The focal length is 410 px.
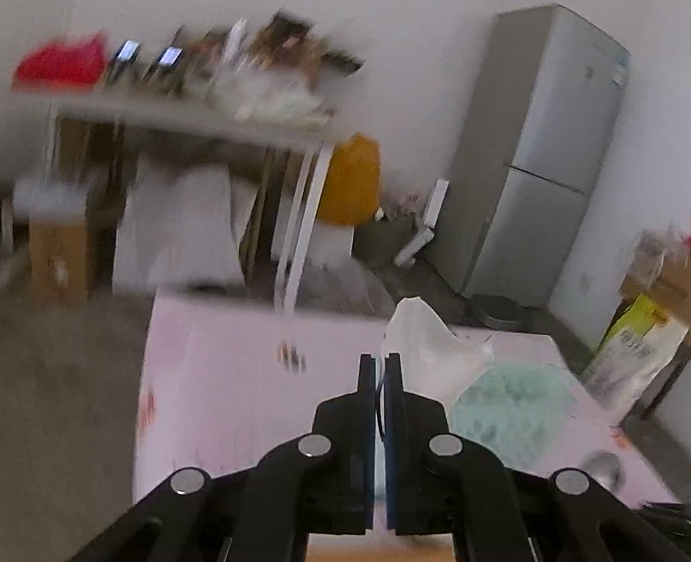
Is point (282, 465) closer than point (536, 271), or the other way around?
point (282, 465)

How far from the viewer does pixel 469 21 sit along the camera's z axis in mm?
1955

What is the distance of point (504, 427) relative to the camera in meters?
0.33

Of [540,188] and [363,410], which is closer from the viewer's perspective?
[363,410]

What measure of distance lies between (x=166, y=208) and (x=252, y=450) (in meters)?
1.23

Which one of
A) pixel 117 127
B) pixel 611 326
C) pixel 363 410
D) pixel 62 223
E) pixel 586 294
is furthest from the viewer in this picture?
pixel 586 294

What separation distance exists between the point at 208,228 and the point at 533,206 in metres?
1.55

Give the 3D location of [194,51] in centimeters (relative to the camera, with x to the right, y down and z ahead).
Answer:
(-67.7, -97.6, 147.2)

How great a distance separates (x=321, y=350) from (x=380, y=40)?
1.99 meters

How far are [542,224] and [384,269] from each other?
35.39 inches

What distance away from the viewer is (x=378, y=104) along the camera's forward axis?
6.966 feet

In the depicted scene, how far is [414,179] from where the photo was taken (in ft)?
7.68

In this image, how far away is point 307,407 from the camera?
18.19 inches

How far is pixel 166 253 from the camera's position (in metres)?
1.45

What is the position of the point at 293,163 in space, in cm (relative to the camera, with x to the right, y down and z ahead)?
(-24.8, -54.9, 185.9)

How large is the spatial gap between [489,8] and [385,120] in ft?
3.21

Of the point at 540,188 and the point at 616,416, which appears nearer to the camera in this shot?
the point at 616,416

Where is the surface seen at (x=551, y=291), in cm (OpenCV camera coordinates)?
(125.2, 7.2, 225.8)

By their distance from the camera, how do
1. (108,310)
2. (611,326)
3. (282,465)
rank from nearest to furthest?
(282,465), (108,310), (611,326)

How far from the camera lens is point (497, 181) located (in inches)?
74.04

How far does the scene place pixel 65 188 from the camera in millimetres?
1054

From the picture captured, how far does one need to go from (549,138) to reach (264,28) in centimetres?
158.2

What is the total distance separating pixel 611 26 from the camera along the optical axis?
1.76 metres
